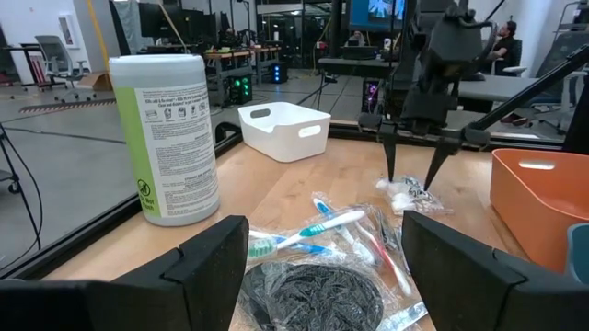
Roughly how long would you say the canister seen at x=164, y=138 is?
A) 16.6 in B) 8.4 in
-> B
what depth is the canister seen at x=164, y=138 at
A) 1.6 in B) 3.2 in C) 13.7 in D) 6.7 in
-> C
